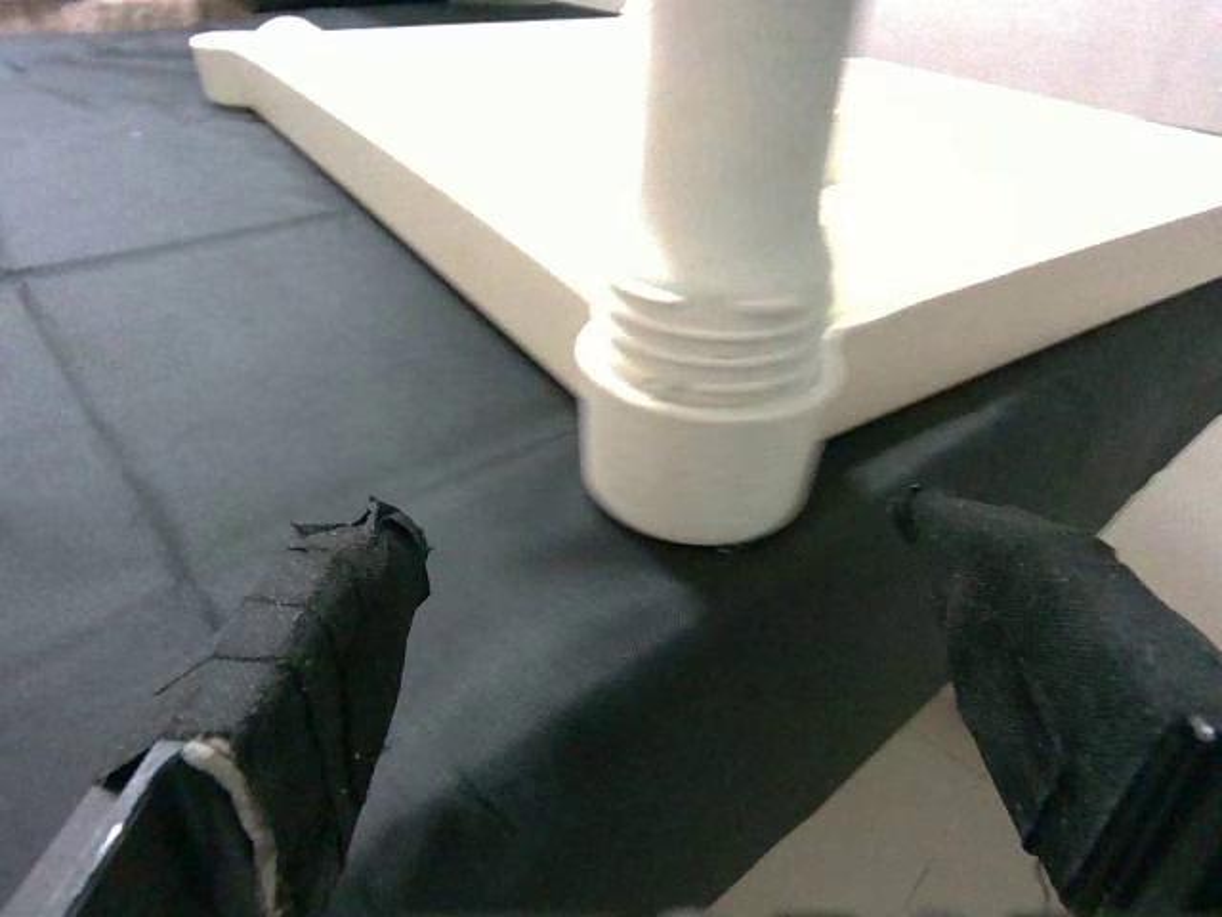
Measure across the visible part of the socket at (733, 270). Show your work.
True size ≈ 4.2 cm
Opposite edges: (608, 264), (831, 275)
Apparent size = √((831 − 608)² + (275 − 264)²) = 223 px
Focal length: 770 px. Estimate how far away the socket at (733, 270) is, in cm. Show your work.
Distance = focal length × true size ÷ apparent size = 770 × 4.2 ÷ 223 = 14.5 cm
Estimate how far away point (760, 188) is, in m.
0.129
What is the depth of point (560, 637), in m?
0.154
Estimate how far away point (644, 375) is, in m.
0.151
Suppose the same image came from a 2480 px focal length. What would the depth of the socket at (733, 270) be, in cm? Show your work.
Distance = focal length × true size ÷ apparent size = 2480 × 4.2 ÷ 223 = 46.7 cm
